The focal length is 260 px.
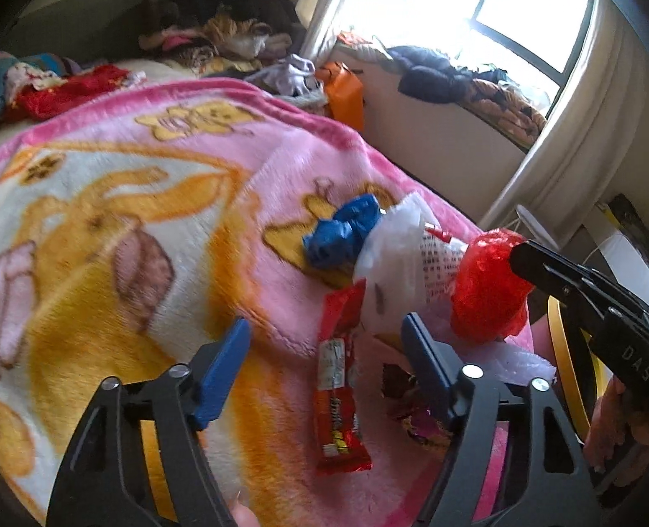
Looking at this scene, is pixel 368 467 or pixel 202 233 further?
pixel 202 233

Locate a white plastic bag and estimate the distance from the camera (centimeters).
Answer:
(406, 258), 14.5 centimeters

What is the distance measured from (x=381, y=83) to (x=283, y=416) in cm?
170.1

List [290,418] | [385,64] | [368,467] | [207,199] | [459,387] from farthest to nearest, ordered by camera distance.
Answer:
[385,64], [207,199], [290,418], [368,467], [459,387]

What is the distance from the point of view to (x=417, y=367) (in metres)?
0.093

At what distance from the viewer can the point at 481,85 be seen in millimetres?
961

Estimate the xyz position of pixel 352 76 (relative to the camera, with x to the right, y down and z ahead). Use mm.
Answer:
(155, -1024, 1135)

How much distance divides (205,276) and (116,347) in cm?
7.7

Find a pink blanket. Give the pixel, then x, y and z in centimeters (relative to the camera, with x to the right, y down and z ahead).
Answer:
[113, 241], at (-15.5, -1.5, 14.3)

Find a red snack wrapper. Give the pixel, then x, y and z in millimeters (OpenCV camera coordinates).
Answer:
(337, 392), at (7, 66, 120)

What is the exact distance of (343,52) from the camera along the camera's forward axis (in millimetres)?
1288

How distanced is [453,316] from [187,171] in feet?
0.904

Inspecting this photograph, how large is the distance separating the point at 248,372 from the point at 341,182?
0.240 meters

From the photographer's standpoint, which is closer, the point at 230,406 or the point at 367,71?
the point at 230,406

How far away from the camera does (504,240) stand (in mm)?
117

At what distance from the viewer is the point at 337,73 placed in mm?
1126

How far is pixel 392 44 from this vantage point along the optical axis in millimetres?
1263

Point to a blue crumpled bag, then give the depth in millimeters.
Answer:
(343, 237), 182 millimeters

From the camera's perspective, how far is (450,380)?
0.071 m

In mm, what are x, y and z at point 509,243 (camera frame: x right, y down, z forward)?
(102, -11, 115)

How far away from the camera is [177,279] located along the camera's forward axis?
0.483 feet

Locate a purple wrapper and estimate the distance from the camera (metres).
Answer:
(410, 409), 0.132 metres
